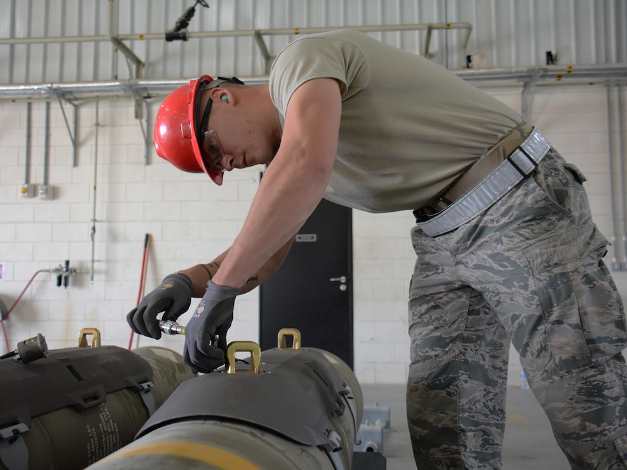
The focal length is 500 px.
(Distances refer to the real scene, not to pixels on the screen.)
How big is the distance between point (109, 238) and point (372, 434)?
10.9ft

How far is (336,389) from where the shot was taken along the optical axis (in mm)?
1384

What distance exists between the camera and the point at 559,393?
1.12 meters

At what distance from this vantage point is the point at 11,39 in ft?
13.9

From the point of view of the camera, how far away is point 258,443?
76 cm

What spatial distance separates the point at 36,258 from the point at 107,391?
13.1ft

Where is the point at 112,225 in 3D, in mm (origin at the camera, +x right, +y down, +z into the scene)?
(-1908, -92, 4691)

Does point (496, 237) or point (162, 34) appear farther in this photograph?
point (162, 34)

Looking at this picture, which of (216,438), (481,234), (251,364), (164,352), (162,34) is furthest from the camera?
(162,34)

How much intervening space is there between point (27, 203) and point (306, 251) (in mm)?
2728

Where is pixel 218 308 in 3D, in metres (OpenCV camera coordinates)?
(-0.19, 0.15, 0.99)

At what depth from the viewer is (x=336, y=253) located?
15.1 feet

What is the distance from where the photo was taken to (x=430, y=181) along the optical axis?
128cm

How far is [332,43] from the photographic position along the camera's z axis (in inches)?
42.4

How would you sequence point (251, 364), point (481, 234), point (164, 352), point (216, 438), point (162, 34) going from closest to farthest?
point (216, 438), point (251, 364), point (481, 234), point (164, 352), point (162, 34)

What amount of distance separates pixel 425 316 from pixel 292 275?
319cm

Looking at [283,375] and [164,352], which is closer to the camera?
[283,375]

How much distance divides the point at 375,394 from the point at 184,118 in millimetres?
3264

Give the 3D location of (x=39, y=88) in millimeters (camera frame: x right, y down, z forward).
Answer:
(-2363, -1265, 4254)

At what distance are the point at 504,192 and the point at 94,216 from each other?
432 centimetres

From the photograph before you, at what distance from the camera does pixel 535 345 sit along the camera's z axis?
3.80 feet

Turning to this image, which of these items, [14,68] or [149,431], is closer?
[149,431]

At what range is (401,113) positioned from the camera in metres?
1.19
